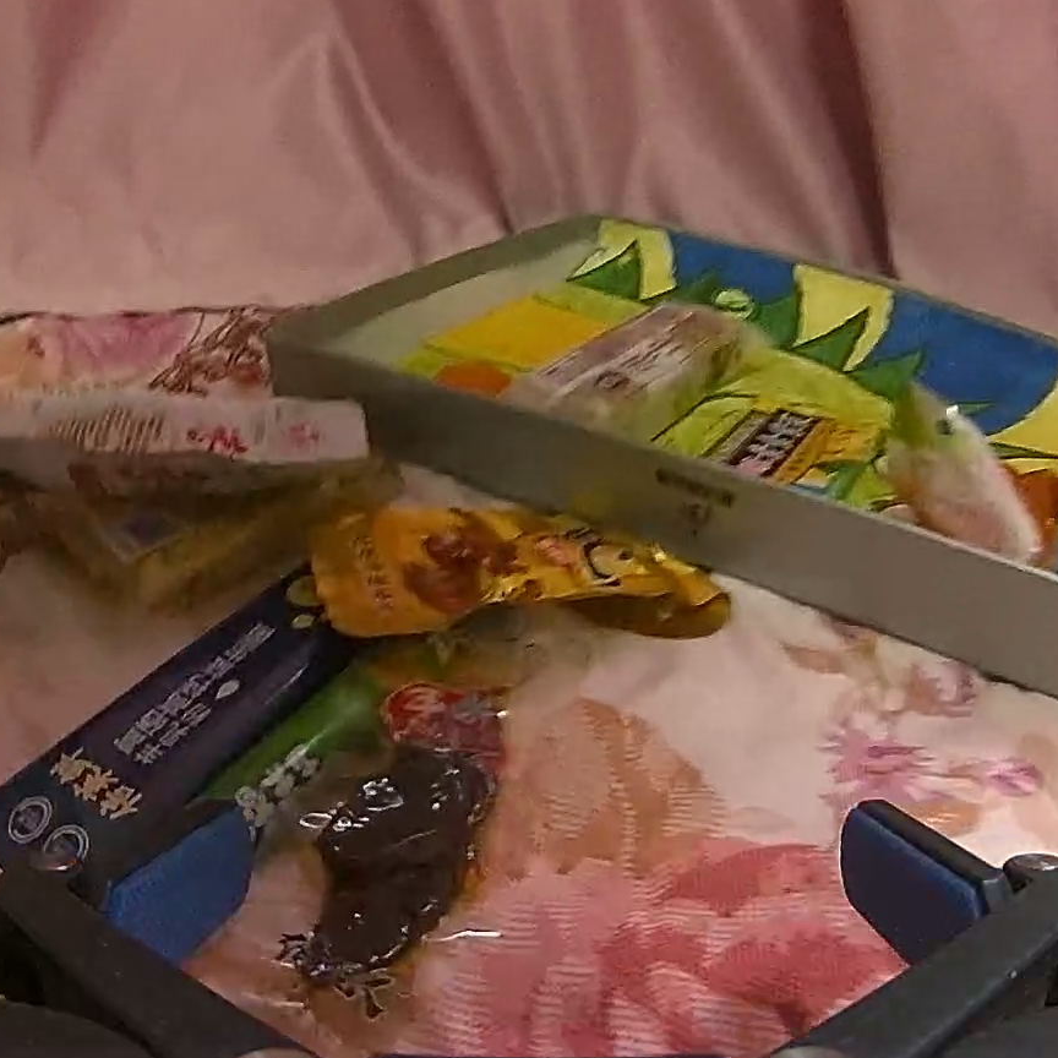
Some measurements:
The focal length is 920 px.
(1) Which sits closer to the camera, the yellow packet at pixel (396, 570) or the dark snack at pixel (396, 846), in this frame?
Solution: The dark snack
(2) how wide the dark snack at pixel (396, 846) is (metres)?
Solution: Around 0.028 m
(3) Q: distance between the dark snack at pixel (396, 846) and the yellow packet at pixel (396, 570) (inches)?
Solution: Around 3.4 in
